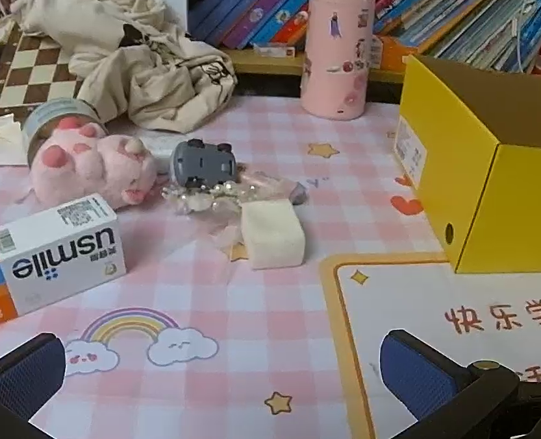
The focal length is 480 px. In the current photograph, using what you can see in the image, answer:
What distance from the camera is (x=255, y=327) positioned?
1.048 feet

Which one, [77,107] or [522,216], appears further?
[77,107]

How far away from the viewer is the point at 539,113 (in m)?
0.52

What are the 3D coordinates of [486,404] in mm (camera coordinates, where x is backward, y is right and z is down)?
(-76, 39, 33)

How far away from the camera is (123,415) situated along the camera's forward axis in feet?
0.83

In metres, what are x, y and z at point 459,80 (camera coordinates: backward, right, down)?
(-0.492, 0.211, -0.151)

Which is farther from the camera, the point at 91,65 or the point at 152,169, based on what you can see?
the point at 91,65

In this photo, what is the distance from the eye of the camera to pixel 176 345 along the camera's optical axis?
0.30m

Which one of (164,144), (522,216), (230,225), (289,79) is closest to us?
(522,216)

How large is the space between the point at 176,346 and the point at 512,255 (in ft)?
0.90

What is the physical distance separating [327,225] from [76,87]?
321 millimetres

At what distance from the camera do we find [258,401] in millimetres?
271

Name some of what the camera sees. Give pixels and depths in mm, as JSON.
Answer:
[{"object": "usmile box", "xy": [25, 264], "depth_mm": 288}, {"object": "beaded trinket", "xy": [215, 197], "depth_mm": 382}, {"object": "white block", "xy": [273, 234], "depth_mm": 358}, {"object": "pink tin", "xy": [338, 50], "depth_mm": 553}, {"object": "pink plush", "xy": [92, 160], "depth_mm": 371}, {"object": "grey toy car", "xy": [203, 159], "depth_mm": 409}]

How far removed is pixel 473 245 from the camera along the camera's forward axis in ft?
1.18

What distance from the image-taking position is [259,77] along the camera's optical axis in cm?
68.4

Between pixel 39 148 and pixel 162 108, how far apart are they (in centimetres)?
19.9

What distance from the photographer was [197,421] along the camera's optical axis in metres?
0.26

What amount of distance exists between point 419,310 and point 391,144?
271 mm
